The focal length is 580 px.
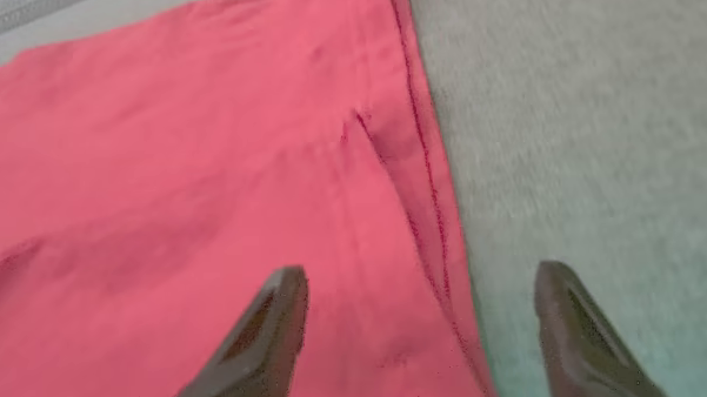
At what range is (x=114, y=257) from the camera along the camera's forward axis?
0.540 feet

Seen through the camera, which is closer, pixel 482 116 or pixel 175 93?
pixel 482 116

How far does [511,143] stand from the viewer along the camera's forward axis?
0.506 feet

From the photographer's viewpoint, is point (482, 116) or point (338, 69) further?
point (338, 69)

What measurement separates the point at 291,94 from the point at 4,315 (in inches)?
4.15

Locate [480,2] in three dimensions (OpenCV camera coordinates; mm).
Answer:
(44, -68, 203)

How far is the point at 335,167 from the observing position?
16.0 cm

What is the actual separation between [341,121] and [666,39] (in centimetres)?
9.8

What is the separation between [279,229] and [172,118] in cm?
8.2

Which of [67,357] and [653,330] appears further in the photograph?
[67,357]

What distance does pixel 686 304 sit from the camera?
112 millimetres

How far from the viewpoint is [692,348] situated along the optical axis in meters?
0.107

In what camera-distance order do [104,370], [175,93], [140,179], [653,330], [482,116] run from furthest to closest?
1. [175,93]
2. [140,179]
3. [482,116]
4. [104,370]
5. [653,330]

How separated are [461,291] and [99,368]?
9.0cm

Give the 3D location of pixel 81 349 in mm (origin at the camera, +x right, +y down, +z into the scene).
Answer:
(-68, 38, 150)

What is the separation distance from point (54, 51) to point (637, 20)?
24.1 cm

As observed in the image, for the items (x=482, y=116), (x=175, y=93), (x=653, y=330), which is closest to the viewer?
(x=653, y=330)

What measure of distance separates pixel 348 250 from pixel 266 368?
0.195 feet

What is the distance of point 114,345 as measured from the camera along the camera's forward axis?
0.148 metres

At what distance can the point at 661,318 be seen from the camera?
0.112 meters

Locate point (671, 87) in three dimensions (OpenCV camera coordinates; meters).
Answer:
(0.085, -0.030, 0.150)

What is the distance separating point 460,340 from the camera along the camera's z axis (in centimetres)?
11.8

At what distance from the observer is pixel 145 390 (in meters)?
0.137
